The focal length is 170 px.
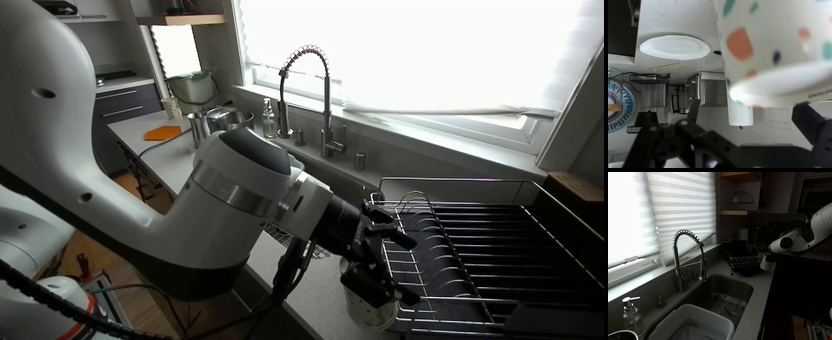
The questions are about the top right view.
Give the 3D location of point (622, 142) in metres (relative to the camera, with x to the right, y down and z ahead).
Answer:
(-0.722, 0.433, 1.242)

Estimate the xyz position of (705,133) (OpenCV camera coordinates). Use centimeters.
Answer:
(-0.8, 2.7, 9.4)

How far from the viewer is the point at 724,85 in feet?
3.445

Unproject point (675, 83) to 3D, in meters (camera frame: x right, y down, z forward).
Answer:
(-0.351, -0.005, 1.343)

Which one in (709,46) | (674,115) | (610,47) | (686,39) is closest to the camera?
(686,39)

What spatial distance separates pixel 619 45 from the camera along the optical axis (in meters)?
0.764

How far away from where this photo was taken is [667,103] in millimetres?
1207

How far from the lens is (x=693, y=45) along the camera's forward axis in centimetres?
55.5

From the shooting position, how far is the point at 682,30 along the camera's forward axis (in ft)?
1.486

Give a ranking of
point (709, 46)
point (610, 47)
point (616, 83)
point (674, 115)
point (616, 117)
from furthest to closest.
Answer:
point (674, 115) → point (616, 117) → point (616, 83) → point (610, 47) → point (709, 46)

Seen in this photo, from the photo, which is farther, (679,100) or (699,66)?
(679,100)

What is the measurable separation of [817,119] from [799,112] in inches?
0.87

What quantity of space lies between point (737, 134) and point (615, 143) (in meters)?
0.889

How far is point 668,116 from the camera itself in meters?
1.430

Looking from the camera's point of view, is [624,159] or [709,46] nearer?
[709,46]

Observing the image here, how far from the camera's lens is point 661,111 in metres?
1.138

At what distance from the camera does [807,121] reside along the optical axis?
13.6 cm

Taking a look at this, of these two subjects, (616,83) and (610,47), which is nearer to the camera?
(610,47)

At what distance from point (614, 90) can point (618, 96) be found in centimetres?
4.3

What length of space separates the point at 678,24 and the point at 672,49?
18.8 cm

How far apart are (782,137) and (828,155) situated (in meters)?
0.858

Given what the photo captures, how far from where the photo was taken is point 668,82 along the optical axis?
1.163m

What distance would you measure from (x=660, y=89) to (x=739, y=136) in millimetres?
625
